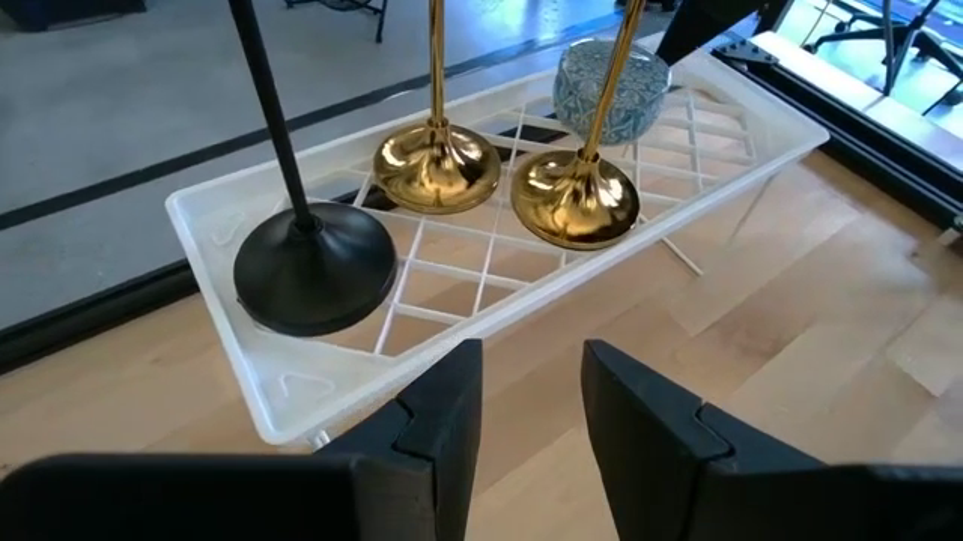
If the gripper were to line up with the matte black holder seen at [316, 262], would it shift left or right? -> left
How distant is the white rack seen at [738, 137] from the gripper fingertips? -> 25.5 cm
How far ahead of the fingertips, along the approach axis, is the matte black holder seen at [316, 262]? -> 8.9 cm
